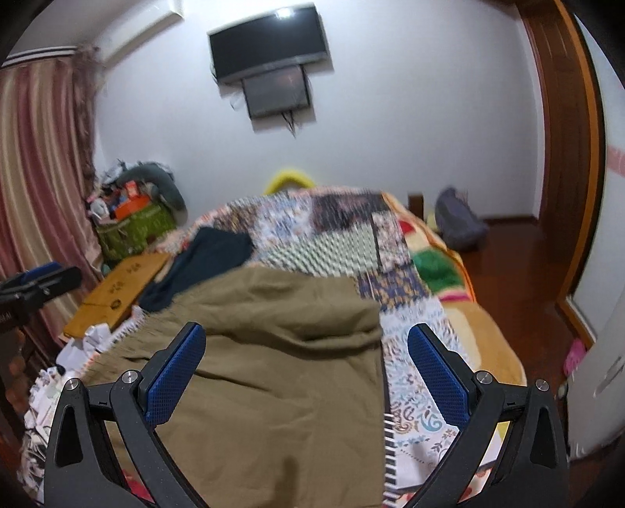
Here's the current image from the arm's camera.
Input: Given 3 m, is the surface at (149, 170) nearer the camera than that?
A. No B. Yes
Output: B.
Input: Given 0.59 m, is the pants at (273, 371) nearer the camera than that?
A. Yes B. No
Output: A.
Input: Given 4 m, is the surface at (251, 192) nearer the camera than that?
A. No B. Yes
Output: B.
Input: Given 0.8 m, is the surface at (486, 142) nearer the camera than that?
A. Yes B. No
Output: B.
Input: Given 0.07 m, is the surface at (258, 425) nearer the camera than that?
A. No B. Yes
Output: A.
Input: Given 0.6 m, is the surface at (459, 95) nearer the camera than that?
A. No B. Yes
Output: A.
